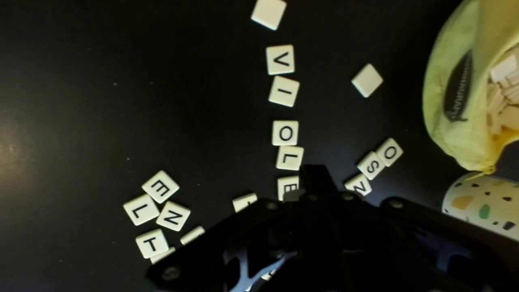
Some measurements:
which direction does the partly hidden tile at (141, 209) need to be dragged to reach the dark oval label, right or left? Answer: right
In the image, to move the yellow pouch to the speckled cup, is the direction down or up? Answer: down
Quick one: the partly hidden tile wider than 0.031 m? (yes/no) Answer: No.
Taking the dark oval label as the starting point, is the partly hidden tile up or down in the frame? Answer: down
